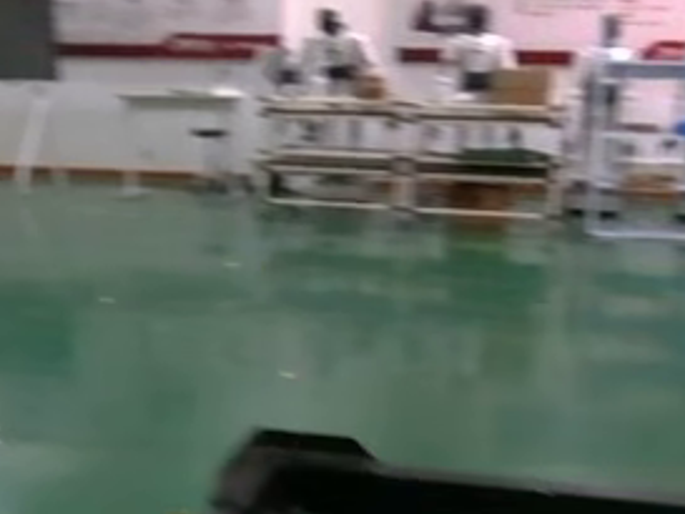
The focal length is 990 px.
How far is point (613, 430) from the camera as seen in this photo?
300.5 cm

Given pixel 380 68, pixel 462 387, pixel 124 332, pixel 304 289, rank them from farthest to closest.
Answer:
pixel 380 68 > pixel 304 289 > pixel 124 332 > pixel 462 387

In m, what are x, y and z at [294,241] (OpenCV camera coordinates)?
(-0.269, -0.077, 5.674)

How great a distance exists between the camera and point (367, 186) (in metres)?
6.230

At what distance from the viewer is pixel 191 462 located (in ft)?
8.973

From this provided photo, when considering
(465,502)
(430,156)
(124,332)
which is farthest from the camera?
(430,156)

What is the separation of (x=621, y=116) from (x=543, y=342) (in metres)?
2.407

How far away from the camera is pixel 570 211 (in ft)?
19.746

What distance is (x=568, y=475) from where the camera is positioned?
2.673 meters

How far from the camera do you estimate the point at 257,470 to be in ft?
1.708

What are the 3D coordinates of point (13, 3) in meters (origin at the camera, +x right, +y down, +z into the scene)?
(-2.149, -1.647, 6.648)

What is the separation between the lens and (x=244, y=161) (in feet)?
22.136

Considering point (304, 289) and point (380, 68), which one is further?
point (380, 68)

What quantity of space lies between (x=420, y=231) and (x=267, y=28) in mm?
1731

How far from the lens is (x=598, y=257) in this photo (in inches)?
213.09

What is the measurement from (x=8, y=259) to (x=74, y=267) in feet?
1.241

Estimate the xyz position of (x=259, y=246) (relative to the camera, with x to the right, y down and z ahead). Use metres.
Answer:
(-0.461, -0.047, 5.578)

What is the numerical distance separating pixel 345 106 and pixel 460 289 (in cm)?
180.2

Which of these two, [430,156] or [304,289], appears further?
[430,156]

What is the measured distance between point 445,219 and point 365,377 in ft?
9.788

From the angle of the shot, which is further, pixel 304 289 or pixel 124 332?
pixel 304 289

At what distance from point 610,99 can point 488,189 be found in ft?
2.893

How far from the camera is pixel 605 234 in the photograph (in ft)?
19.450
